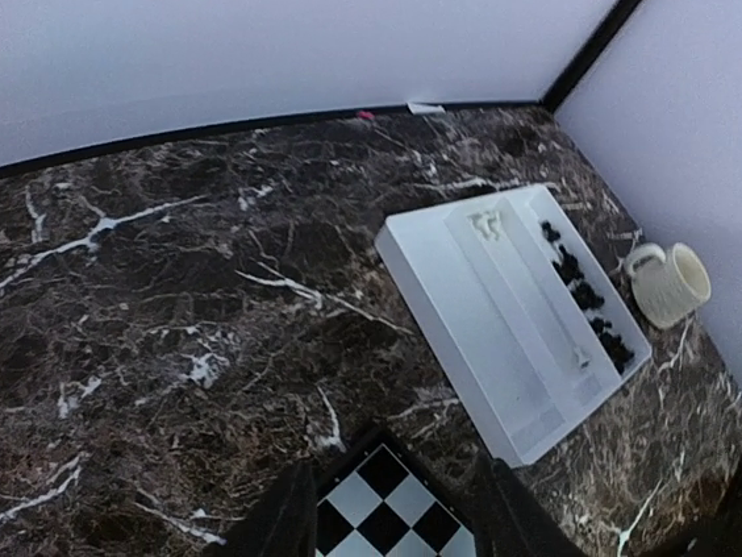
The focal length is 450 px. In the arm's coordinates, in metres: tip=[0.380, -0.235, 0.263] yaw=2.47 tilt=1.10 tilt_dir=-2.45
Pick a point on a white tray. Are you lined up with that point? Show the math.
White tray: at (522, 358)
Going straight down, the gripper lands at: (267, 513)
Error right in the image ≈ 0.244 m
Error up in the image ≈ 0.159 m
Image right, in the arm's axes = (cos(yaw), sin(yaw)) = (cos(2.47), sin(2.47)) = (-0.783, 0.622)
Image up, in the arm's axes = (-sin(yaw), cos(yaw)) = (-0.622, -0.783)
Move = error right * image right + error up * image up = 0.244 * (-0.783, 0.622) + 0.159 * (-0.622, -0.783) = (-0.290, 0.027) m
New position = tip + move = (0.380, -0.235) + (-0.290, 0.027) = (0.090, -0.208) m
Length of the move = sqrt((-0.290)^2 + 0.027^2) = 0.291 m
Lined up (within 0.02 m)? 0.291 >= 0.02, so no
